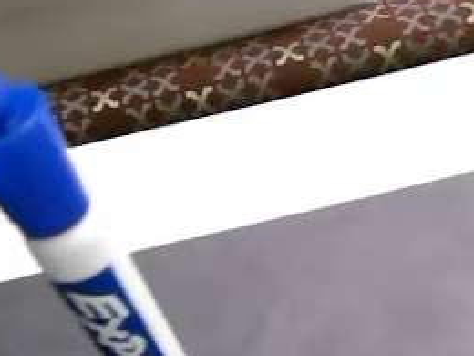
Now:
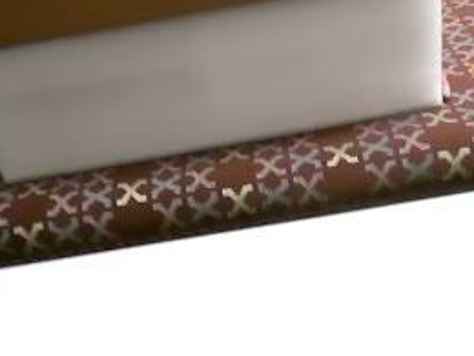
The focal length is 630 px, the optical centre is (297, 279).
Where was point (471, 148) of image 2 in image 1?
[401, 41]
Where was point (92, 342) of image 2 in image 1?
[104, 199]
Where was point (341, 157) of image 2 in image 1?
[289, 56]
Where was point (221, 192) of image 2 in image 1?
[185, 94]
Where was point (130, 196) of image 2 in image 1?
[104, 102]
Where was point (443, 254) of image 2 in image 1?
[339, 124]
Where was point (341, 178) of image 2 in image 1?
[290, 75]
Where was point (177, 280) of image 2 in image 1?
[157, 155]
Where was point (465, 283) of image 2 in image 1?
[352, 142]
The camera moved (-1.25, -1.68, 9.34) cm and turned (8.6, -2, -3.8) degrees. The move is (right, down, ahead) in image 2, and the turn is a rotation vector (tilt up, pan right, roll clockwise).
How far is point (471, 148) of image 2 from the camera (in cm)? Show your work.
Match in image 1: (401, 41)
Lens distortion: small
Without the rotation = (401, 41) rotated by (-8.6, 2, 3.8) degrees = (431, 150)
Parallax in x = 431 − 471 = -40 px
Pixels from centre = 431 − 297 = 134 px
Depth = (focal length × move right − pixels from centre × move ahead) / parallax = (630 × (-1.25) − 134 × 9.34) / (-40) = (-787.5 − 1251.56) / (-40) = -2039.06 / (-40) = 51.0 cm
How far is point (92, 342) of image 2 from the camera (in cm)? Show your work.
Match in image 1: (104, 199)
Lens distortion: small
Without the rotation = (104, 199) rotated by (-8.6, 2, 3.8) degrees = (132, 283)
Parallax in y = 283 − 342 = -59 px
Pixels from centre = 283 − 279 = 4 px
Depth = (focal length × move down − pixels from centre × move ahead) / parallax = (630 × (-1.68) − 4 × 9.34) / (-59) = (-1058.4 − 37.36) / (-59) = -1095.76 / (-59) = 18.6 cm
